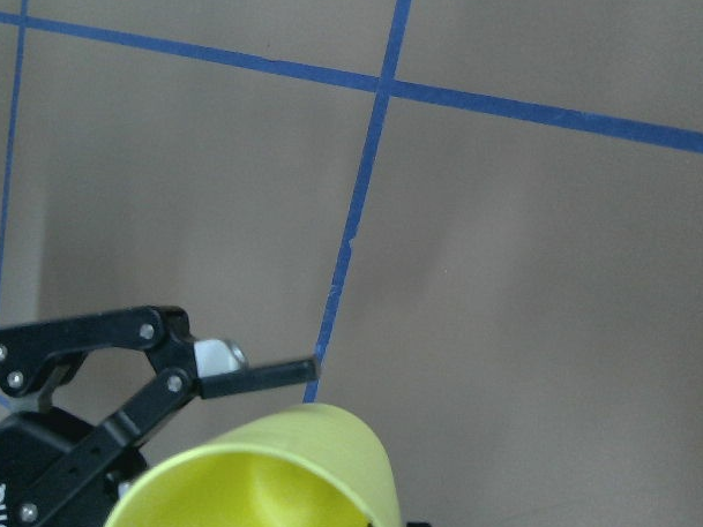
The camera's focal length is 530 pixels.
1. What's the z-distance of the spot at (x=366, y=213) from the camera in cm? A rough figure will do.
~36 centimeters
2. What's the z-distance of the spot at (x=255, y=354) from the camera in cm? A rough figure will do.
~41 centimeters
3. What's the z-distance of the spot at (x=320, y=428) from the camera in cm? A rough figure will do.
~15 centimeters
